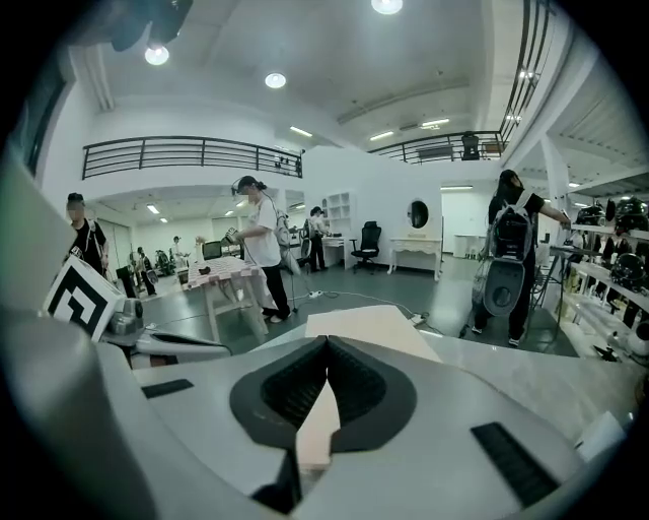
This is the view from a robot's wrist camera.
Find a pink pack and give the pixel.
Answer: No pink pack in view
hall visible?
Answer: Yes
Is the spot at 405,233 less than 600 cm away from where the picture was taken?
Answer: Yes
